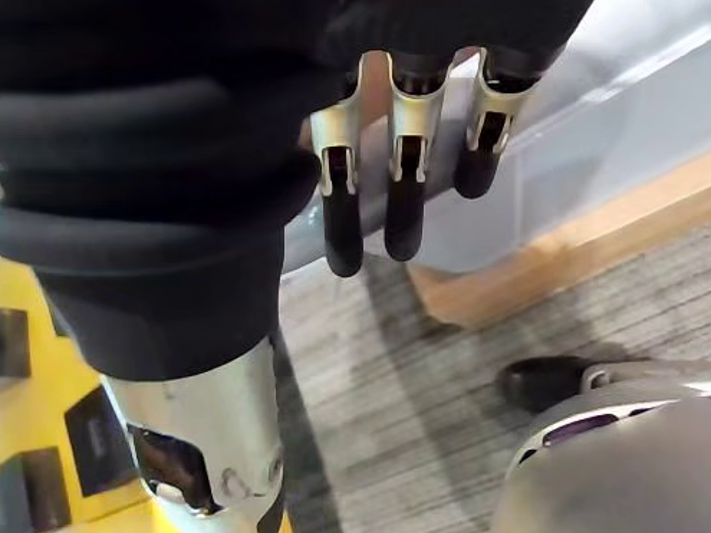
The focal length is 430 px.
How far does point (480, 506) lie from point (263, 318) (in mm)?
605

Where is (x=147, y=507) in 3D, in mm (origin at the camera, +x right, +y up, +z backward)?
(-239, -278, -496)

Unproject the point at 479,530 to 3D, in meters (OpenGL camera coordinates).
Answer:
(0.162, -0.346, -0.561)

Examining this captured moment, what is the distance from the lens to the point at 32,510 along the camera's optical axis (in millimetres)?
548

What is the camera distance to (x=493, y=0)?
75mm

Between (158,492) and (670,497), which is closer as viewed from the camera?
(158,492)

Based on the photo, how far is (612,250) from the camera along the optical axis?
488mm

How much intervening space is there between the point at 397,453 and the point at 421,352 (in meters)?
0.149

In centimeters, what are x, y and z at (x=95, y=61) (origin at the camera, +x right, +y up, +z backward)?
(-3.0, 2.4, -5.1)

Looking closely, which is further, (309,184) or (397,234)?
(397,234)

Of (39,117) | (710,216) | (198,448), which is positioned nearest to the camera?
(39,117)

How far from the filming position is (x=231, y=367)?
0.241 feet

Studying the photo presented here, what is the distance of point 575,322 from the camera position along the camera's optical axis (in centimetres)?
56.5

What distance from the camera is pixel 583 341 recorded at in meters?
0.557

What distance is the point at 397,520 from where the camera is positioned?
0.604 metres

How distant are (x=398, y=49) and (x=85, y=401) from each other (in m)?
0.621

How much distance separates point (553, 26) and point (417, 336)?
0.584 meters

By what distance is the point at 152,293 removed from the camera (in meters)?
0.065

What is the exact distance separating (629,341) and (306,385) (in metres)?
0.461

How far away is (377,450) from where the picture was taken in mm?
635

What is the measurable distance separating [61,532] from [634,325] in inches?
30.17

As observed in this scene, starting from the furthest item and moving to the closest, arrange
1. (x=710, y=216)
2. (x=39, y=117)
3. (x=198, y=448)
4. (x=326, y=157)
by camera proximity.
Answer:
(x=710, y=216), (x=326, y=157), (x=198, y=448), (x=39, y=117)

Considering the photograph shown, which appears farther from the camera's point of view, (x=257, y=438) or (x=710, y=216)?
(x=710, y=216)
